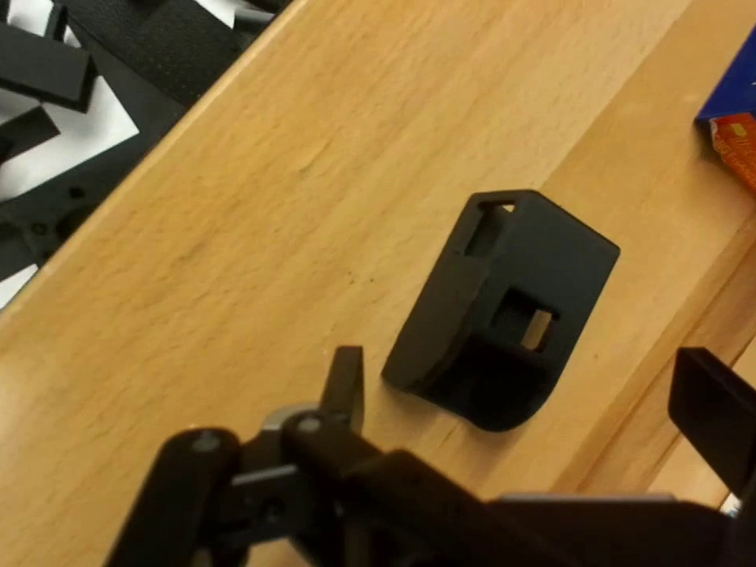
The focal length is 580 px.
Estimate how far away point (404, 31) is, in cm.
21.2
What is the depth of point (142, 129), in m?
0.393
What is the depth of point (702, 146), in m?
0.267
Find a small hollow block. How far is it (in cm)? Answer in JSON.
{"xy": [519, 276], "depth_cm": 19.1}
